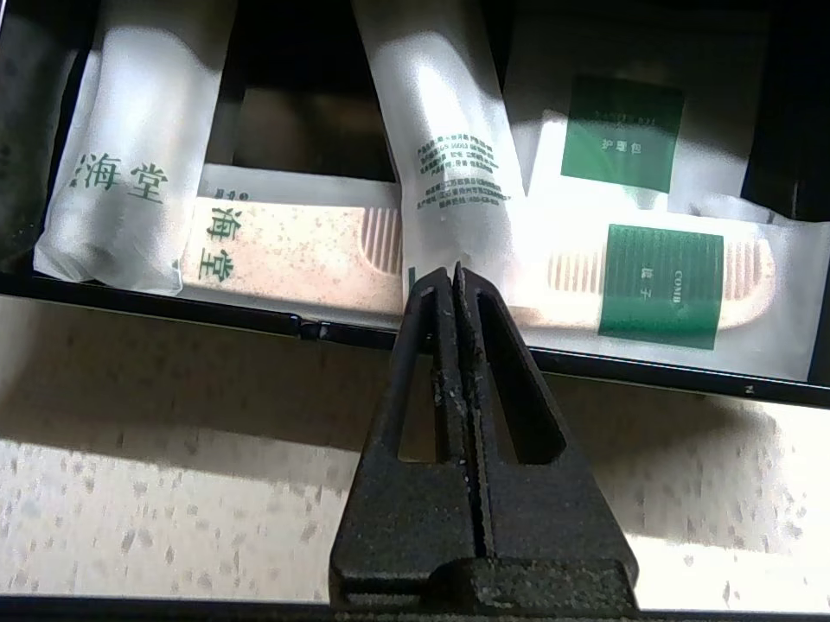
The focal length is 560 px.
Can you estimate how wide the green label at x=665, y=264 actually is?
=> 2.8 cm
